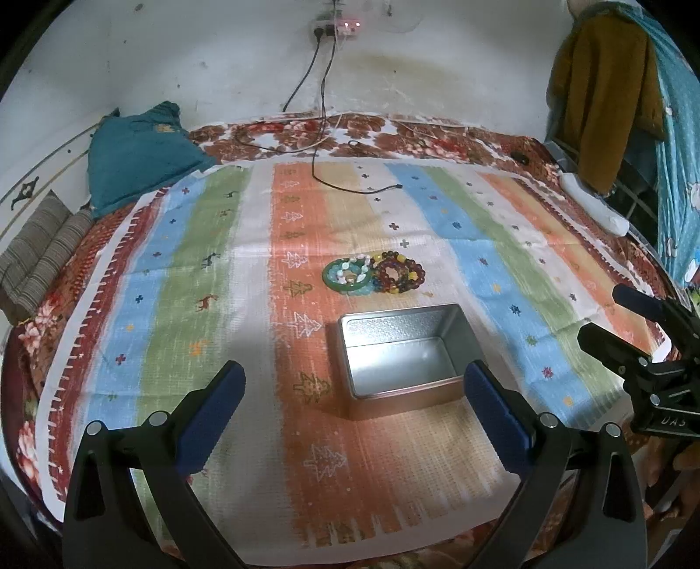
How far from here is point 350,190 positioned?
0.58 meters

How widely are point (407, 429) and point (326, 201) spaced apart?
17.77 inches

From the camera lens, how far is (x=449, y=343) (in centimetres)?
30.7

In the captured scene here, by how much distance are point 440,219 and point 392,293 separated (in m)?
0.24

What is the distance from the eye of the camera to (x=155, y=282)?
0.35m

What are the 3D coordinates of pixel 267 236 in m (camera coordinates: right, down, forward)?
(-0.149, -0.090, 0.442)

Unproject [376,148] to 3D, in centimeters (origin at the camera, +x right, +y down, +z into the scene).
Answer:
(7.1, -45.9, 79.4)

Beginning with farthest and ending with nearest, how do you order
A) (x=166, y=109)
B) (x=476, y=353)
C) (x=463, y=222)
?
(x=166, y=109), (x=463, y=222), (x=476, y=353)

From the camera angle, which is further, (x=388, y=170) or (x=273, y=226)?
(x=388, y=170)

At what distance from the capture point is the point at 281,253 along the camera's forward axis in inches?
16.39

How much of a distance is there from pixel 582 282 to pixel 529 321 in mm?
269

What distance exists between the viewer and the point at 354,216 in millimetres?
510

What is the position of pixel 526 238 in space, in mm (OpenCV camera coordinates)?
(408, -118, 535)

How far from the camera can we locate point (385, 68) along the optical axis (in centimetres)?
78.1

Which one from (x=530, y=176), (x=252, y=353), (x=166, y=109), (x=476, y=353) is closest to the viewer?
(x=476, y=353)

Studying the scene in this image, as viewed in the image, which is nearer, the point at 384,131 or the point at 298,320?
the point at 298,320

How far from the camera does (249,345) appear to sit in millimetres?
296

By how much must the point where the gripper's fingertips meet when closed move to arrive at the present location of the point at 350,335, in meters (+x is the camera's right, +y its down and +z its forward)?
(-0.004, 0.016, 0.160)

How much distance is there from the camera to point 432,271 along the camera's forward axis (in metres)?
0.42

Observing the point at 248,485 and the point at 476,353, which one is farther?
the point at 476,353

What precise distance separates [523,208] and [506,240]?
25.4cm

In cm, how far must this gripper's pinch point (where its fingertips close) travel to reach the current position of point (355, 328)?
15.3

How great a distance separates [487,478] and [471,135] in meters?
1.19

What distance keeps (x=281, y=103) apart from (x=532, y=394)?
1.14 metres

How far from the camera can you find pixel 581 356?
1.028 feet

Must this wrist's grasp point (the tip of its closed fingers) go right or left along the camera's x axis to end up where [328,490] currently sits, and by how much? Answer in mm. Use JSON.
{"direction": "left", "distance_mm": 24}

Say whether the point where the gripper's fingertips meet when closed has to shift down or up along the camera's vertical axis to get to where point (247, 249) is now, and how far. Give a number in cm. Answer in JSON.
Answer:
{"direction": "up", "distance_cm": 9.9}
